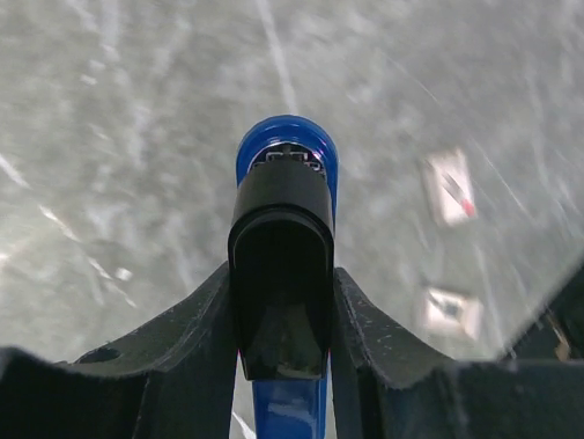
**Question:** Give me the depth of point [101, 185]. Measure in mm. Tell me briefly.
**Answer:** The depth is 282 millimeters.

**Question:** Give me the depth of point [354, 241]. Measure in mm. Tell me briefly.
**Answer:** The depth is 337 millimeters.

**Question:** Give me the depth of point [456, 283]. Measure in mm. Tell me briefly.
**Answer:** The depth is 367 millimeters.

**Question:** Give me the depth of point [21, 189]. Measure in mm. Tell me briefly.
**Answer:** The depth is 268 millimeters.

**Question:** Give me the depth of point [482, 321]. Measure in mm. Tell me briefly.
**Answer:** The depth is 376 millimeters.

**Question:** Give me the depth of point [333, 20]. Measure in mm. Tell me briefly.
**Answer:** The depth is 333 millimeters.

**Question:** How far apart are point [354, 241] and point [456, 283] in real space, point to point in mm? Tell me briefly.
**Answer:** It comes to 100 millimeters.

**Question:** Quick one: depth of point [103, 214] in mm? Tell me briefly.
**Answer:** Depth: 283 millimeters.

